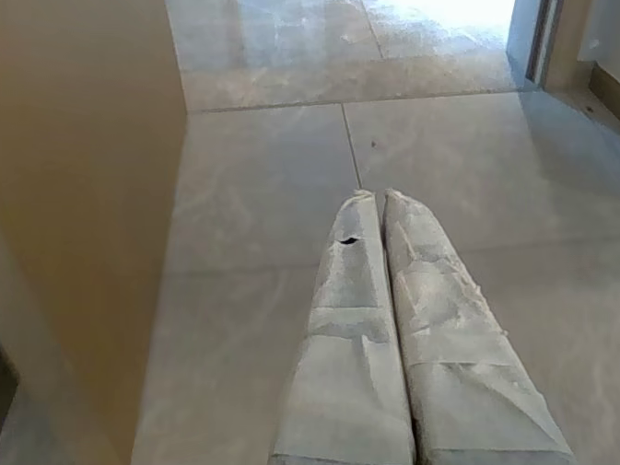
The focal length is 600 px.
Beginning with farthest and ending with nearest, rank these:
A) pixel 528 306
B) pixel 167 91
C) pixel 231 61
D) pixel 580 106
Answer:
1. pixel 231 61
2. pixel 580 106
3. pixel 167 91
4. pixel 528 306

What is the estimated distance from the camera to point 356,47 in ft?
6.047

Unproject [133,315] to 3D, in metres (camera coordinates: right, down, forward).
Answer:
(-0.261, 0.123, 0.890)

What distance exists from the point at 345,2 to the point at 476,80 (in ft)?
2.388

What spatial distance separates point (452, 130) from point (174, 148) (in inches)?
25.93

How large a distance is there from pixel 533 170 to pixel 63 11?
99.2 cm

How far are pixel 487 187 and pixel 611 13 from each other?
1.987ft

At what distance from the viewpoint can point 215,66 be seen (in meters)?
1.777

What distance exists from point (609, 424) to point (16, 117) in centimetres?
83.5

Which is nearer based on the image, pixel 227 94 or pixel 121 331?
pixel 121 331

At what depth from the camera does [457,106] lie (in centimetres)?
153.7

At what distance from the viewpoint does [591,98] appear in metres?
1.541

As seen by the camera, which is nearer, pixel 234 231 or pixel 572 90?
pixel 234 231

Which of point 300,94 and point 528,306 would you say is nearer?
point 528,306

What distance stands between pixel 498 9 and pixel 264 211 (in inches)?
51.57

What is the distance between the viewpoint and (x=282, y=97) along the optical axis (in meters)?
1.617

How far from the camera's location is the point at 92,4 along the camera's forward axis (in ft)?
2.718

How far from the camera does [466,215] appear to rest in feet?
3.933

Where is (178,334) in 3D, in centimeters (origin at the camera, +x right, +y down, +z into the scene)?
(-21.7, 16.9, 99.2)

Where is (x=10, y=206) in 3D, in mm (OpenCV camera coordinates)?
(-264, -23, 535)

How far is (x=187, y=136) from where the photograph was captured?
1477 mm

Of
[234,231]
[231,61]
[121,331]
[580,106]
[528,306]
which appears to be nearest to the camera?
[121,331]

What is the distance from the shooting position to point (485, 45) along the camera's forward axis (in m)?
1.821
